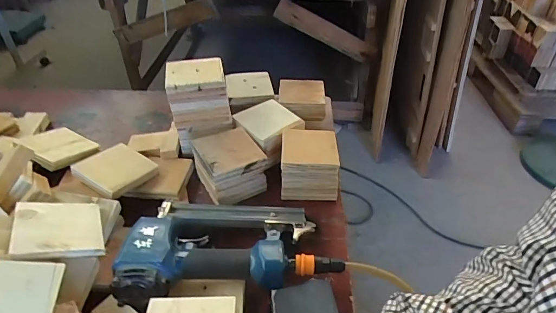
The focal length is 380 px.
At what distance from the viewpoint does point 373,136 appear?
185.6 cm

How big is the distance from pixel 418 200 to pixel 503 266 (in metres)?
1.196

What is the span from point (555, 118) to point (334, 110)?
1.090 meters

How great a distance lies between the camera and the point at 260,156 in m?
0.593

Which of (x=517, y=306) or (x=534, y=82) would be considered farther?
(x=534, y=82)

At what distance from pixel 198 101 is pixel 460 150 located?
1.458 m

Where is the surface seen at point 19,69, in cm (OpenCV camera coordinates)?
(-126.9, -42.8, 200.3)

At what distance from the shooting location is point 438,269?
1.259 m

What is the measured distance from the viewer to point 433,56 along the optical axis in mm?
1427

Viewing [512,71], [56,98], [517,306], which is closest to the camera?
[517,306]

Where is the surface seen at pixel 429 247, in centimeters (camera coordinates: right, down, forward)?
(54.3, 32.5, 131.8)

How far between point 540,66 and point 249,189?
73.76 inches

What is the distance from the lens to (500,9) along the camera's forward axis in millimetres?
2266

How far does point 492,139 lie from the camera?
175.0 centimetres

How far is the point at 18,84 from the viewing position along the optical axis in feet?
6.690

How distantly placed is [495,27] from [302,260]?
2.262 m

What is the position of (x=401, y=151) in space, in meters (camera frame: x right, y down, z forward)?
(0.578, -0.022, 1.740)

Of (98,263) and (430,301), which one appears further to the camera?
(98,263)

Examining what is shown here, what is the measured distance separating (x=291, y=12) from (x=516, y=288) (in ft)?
4.251

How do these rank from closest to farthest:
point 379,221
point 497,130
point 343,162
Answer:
point 379,221, point 343,162, point 497,130

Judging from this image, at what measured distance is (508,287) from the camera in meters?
0.318

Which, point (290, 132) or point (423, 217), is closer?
point (290, 132)

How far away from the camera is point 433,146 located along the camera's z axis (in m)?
1.630
